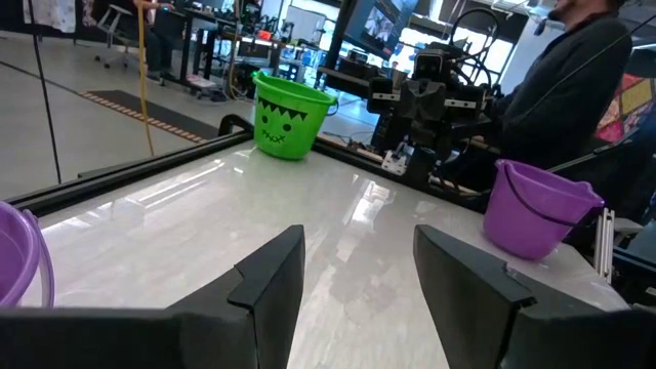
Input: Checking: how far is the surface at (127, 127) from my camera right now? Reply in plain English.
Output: About 3.05 m from the camera.
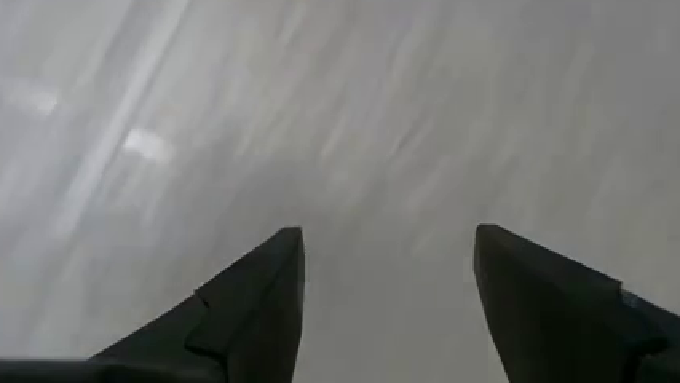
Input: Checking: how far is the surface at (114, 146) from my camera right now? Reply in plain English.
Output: About 0.17 m from the camera.
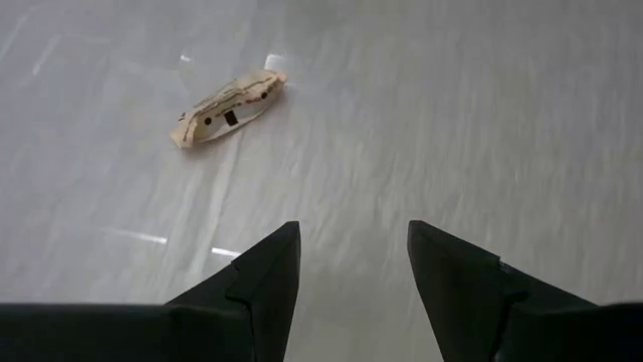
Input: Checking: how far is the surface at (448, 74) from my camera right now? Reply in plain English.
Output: About 0.25 m from the camera.
